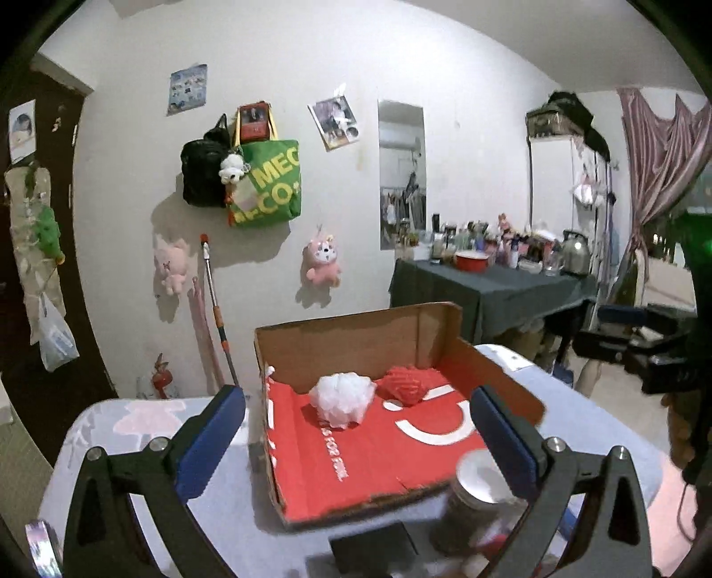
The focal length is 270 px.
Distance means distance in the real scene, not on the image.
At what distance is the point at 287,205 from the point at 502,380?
39.84 inches

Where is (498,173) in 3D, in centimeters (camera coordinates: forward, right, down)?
(154.7, 98.8, -94.0)

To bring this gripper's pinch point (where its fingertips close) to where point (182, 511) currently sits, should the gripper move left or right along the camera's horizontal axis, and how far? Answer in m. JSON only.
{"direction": "left", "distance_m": 0.040}

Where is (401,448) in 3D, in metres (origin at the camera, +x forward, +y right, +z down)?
(0.336, 0.062, 0.192)

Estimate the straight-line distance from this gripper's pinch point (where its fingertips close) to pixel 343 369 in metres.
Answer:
0.346

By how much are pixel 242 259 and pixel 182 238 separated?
332 mm

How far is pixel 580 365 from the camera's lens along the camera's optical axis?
1.515m

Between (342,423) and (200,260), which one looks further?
(200,260)

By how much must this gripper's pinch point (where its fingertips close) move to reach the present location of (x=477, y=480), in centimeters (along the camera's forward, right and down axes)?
(3.1, 9.2, 9.5)

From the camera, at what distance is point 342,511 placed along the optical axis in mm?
216

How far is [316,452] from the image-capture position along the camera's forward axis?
1.091ft

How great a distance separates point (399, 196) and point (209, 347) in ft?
4.268

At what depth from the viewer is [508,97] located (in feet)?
4.452

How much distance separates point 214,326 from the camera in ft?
4.168

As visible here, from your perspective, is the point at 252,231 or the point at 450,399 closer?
the point at 450,399

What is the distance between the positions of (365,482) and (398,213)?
1370 mm

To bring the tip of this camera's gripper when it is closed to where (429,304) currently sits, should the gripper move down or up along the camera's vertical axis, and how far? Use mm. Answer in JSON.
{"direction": "up", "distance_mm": 41}

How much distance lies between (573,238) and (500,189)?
65.5cm

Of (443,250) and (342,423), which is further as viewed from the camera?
(443,250)

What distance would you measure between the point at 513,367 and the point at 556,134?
190.2 centimetres

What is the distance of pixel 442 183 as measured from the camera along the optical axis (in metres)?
1.446

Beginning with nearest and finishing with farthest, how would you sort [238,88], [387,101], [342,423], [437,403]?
[342,423], [437,403], [238,88], [387,101]

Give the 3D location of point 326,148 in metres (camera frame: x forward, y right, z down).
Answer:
(1.184, -0.151, -0.797)

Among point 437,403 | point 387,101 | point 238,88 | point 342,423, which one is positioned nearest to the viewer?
point 342,423

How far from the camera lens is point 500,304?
3.131 feet

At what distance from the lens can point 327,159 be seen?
3.957ft

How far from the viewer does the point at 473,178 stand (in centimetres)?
149.6
